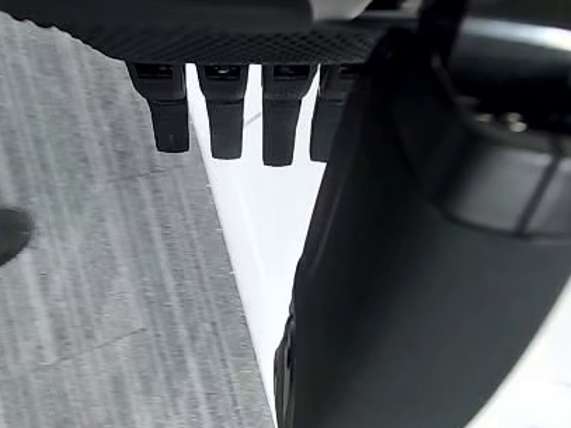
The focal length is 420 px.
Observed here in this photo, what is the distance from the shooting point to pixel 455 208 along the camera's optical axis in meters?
0.053

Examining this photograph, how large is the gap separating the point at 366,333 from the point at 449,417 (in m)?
0.025

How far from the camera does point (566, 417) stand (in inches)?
11.33

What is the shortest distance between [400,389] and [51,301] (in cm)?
56.5

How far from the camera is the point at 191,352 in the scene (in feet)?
1.995

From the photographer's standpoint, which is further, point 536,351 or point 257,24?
point 536,351

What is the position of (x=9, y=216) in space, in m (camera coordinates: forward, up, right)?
(0.502, -0.003, -0.348)

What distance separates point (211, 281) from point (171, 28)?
591 mm

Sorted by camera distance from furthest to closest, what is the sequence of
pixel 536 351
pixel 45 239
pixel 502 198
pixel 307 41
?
pixel 45 239 → pixel 536 351 → pixel 307 41 → pixel 502 198

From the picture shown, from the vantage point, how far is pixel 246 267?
24.26 inches

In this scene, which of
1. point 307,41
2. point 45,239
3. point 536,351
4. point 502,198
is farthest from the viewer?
point 45,239

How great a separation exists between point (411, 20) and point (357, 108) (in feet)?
0.053

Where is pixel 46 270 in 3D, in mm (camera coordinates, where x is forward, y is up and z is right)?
(527, -73, -311)

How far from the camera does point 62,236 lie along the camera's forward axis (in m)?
0.539

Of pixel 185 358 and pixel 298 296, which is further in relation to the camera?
pixel 185 358

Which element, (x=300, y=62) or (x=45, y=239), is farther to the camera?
(x=45, y=239)

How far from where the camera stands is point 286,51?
0.075 metres

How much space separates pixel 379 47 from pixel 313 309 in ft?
0.140

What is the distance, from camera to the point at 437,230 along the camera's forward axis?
0.179 ft

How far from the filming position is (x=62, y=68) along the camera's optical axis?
1.809ft

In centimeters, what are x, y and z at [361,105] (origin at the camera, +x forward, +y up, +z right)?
(6.1, 1.6, 1.1)

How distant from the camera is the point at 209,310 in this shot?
62.7cm

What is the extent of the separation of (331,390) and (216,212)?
58.2 centimetres
